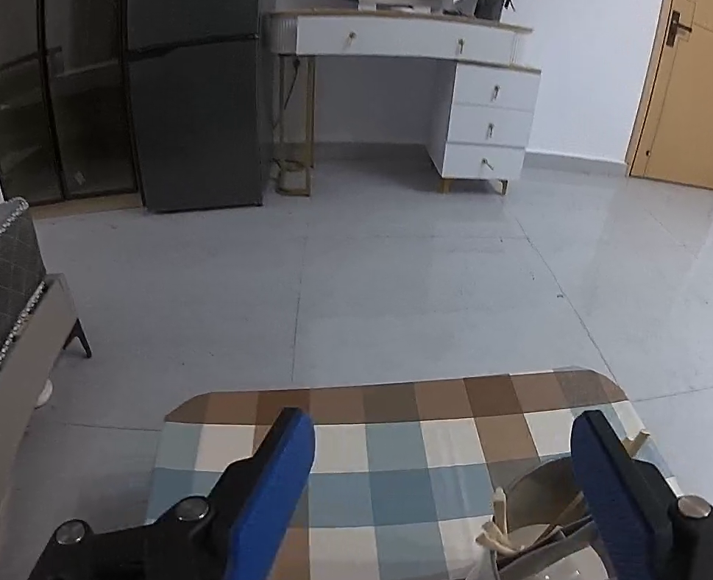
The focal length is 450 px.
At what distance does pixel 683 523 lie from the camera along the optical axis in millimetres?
62

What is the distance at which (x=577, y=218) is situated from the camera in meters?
1.698

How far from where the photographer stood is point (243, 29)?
1.283 meters

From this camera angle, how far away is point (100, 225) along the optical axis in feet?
5.230

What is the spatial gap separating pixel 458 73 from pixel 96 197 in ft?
4.965

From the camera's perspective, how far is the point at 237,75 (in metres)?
1.378

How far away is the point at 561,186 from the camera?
197.2 cm

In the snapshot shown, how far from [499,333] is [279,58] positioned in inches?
55.13

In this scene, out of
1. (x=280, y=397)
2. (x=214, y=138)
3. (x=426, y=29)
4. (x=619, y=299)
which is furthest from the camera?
(x=214, y=138)

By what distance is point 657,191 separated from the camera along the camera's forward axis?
6.782 ft

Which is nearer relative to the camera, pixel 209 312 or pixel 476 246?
pixel 209 312

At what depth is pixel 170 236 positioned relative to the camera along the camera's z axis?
4.997 feet

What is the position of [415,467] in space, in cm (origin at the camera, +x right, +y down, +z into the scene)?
(5.7, 18.4, 44.3)

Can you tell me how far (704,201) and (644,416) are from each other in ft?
6.476

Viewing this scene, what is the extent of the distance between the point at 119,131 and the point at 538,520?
1.814m

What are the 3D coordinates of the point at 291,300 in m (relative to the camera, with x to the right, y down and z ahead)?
(-0.180, 0.028, 1.239)

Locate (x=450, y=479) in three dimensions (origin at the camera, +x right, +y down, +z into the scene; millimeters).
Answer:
(91, 194, 430)

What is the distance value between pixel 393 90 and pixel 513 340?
136.7cm

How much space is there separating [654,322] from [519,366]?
0.531 metres

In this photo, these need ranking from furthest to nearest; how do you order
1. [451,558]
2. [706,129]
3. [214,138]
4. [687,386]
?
[706,129] → [214,138] → [687,386] → [451,558]

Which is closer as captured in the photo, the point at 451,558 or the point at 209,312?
the point at 451,558

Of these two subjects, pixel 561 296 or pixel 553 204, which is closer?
pixel 561 296

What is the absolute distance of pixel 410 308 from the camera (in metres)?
1.216
